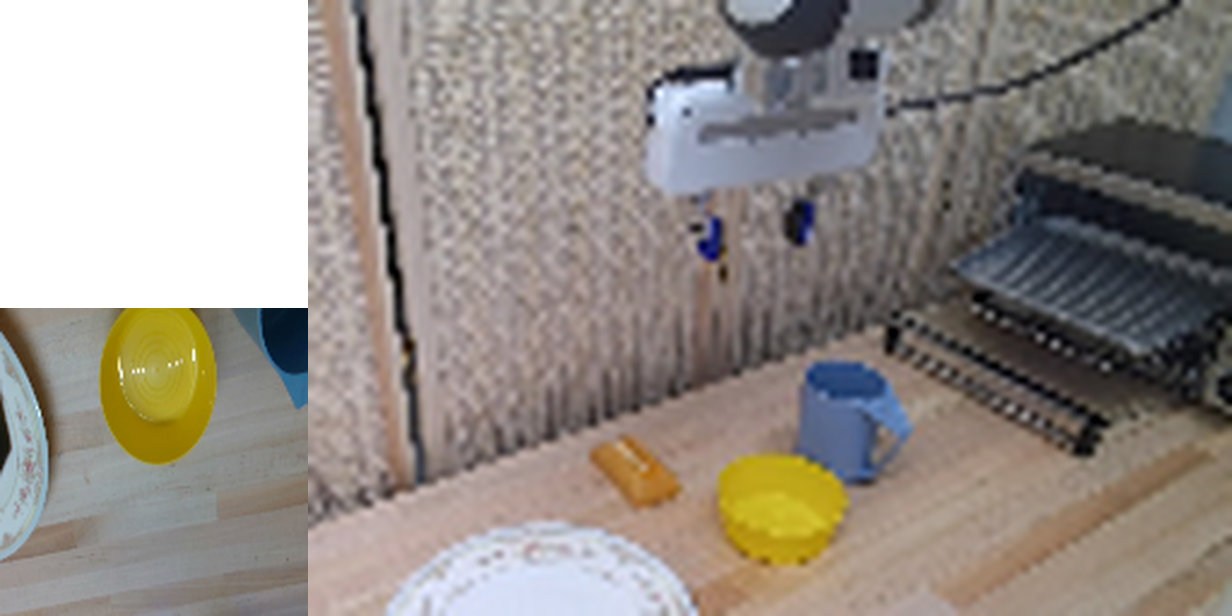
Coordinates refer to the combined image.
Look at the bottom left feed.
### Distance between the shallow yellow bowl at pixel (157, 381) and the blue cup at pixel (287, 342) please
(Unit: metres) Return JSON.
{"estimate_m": 0.13}

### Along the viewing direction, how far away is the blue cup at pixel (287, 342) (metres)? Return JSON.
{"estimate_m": 0.28}

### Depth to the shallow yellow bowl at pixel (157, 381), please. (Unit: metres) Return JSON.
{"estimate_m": 0.33}

